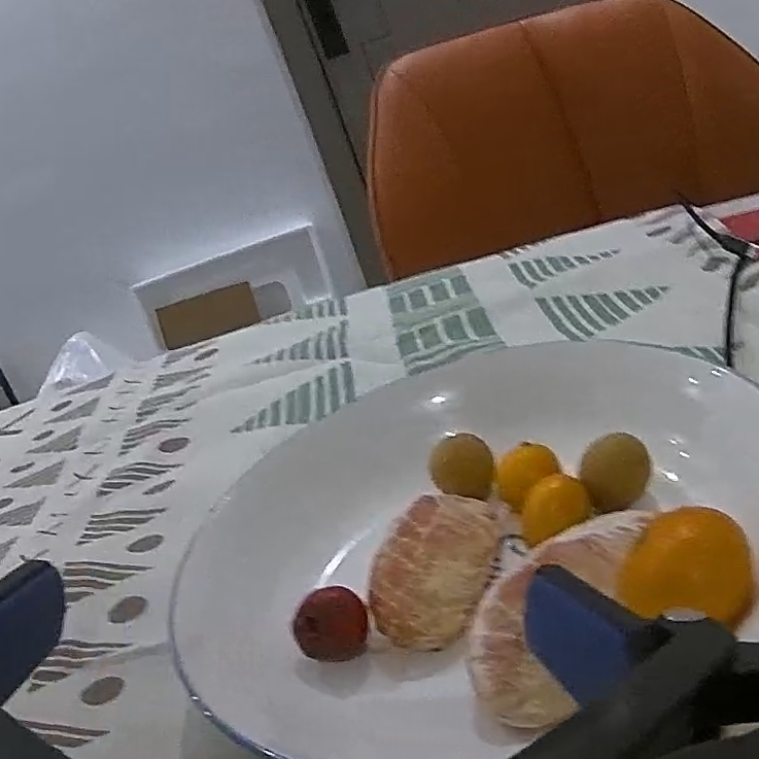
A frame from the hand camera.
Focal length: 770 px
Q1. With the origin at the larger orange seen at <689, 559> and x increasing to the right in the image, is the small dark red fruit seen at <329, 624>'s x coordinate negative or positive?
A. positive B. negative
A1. B.

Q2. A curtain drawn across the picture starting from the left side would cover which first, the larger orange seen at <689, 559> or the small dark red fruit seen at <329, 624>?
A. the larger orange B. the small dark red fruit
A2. B.

